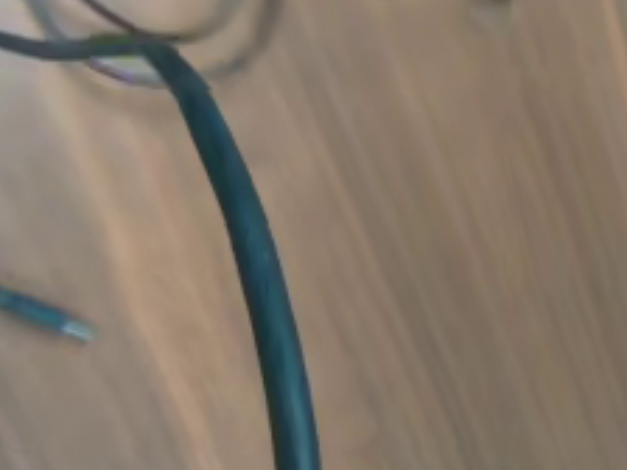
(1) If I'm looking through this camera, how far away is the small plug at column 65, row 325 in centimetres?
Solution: 40.4 cm
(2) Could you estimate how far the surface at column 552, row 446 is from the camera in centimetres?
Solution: 56.3 cm
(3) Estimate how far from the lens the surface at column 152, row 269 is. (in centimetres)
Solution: 42.6 cm
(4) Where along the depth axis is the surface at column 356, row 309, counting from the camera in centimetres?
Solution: 48.6 cm
